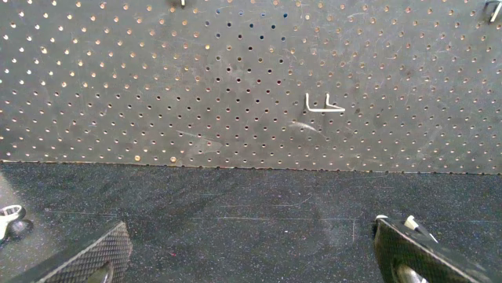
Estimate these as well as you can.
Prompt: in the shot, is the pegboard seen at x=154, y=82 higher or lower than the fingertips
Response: Higher.

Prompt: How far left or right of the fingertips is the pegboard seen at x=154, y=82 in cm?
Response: 13.4cm to the left.

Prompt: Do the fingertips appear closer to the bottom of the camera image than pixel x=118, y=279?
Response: No.

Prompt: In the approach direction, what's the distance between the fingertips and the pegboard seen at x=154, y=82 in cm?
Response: About 24.7cm.

